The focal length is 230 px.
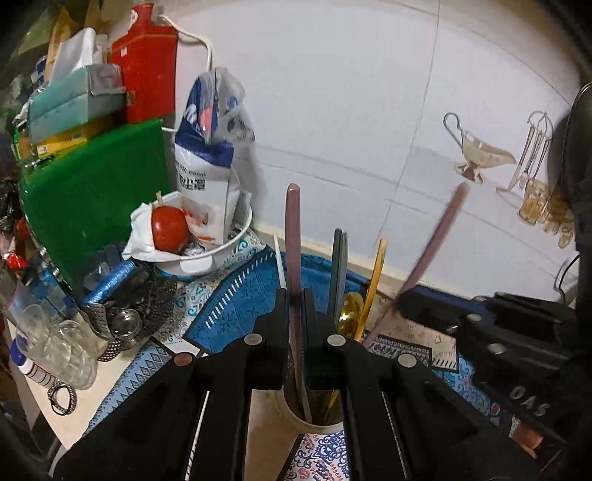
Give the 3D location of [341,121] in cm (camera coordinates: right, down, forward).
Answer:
(6.3, -16.3, 28.4)

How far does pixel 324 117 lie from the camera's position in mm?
288

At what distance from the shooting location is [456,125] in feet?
0.72

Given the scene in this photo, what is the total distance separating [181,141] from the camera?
0.784 ft

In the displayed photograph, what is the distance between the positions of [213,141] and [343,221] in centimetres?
24.5

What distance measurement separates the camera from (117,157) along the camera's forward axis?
0.867 feet

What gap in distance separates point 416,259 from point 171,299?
1.365ft

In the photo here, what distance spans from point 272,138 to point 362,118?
0.469 feet

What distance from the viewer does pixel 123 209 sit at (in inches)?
12.24

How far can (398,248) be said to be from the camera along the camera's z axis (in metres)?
0.36

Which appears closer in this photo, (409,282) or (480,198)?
(409,282)

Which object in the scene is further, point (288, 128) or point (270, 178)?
point (270, 178)

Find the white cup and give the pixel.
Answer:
(296,414)

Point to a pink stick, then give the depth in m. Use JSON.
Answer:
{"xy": [293, 237], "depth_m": 0.130}

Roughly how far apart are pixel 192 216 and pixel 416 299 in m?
0.28

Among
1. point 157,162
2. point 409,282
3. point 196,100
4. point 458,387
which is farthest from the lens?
point 157,162

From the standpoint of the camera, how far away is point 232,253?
0.33 metres

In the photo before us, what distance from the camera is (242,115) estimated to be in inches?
12.84

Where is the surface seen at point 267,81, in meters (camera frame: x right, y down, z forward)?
(-0.043, -0.235, 0.279)
